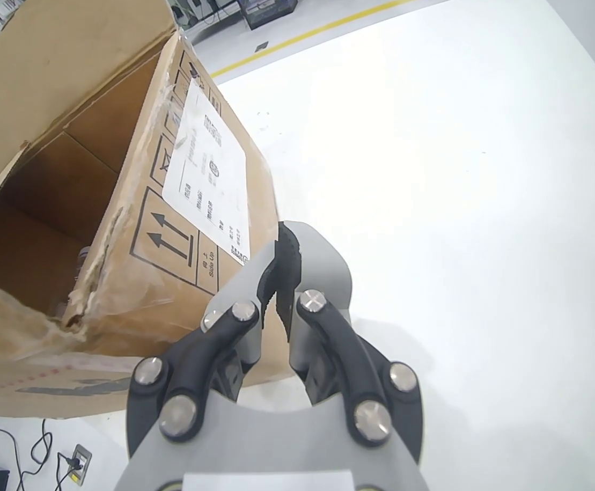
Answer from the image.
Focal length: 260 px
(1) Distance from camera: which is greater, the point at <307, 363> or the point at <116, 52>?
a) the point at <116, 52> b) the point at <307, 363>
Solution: a
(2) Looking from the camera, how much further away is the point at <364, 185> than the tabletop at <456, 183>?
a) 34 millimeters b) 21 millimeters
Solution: a
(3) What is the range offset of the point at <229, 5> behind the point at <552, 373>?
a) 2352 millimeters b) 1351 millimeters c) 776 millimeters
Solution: a
